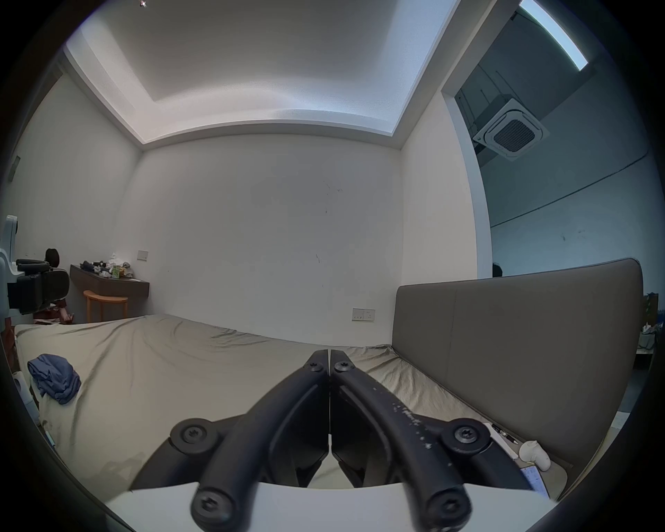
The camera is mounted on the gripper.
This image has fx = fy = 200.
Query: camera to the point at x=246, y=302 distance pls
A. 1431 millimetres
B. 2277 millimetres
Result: A.
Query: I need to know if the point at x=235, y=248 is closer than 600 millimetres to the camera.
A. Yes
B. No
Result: B.
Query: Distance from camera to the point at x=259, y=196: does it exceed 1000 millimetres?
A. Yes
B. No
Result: A.
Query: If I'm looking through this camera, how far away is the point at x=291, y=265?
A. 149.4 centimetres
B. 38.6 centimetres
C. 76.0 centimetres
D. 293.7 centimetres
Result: A.
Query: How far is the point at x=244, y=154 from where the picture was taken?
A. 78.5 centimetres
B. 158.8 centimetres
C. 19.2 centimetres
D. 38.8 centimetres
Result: B.
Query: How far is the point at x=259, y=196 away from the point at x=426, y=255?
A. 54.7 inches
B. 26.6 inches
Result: A.
